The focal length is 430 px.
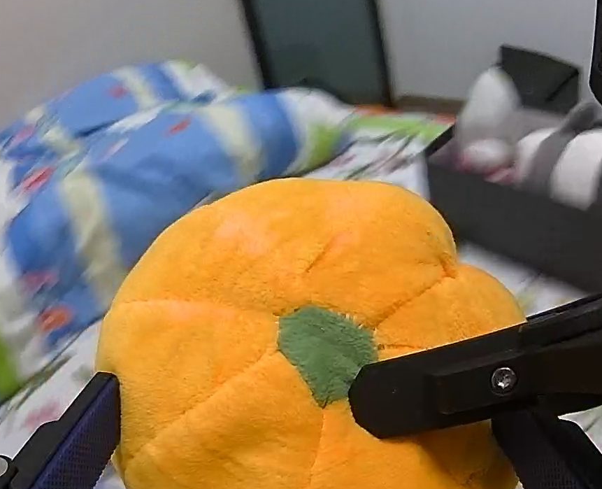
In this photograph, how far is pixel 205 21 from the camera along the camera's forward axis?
49.66 inches

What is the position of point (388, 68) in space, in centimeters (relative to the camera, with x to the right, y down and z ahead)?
(45.1, -92.1, 210.1)

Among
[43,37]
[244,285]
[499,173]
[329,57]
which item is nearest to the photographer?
[244,285]

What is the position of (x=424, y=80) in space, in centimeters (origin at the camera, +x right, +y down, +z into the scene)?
(64.0, -85.7, 208.6)

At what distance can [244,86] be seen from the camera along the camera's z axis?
1468 millimetres

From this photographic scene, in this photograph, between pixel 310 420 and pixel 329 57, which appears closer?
pixel 310 420

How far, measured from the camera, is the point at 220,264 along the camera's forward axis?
12.6 centimetres

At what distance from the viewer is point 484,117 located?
451mm

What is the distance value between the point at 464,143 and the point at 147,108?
77.8 cm

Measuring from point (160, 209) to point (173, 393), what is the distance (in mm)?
481

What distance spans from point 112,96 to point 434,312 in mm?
1036

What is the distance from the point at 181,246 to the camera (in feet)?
0.438

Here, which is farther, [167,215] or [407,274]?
[167,215]

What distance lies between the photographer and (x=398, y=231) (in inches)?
5.29

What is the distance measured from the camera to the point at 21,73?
87.8 centimetres

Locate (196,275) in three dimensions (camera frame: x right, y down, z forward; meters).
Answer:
(-0.031, 0.009, 0.126)

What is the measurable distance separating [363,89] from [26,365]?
188.9cm

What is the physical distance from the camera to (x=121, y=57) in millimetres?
1085

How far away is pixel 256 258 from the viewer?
125 mm

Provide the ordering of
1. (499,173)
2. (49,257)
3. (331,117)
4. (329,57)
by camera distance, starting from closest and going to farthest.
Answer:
(499,173), (49,257), (331,117), (329,57)

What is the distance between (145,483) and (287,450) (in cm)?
4.2

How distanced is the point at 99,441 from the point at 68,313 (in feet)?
1.647
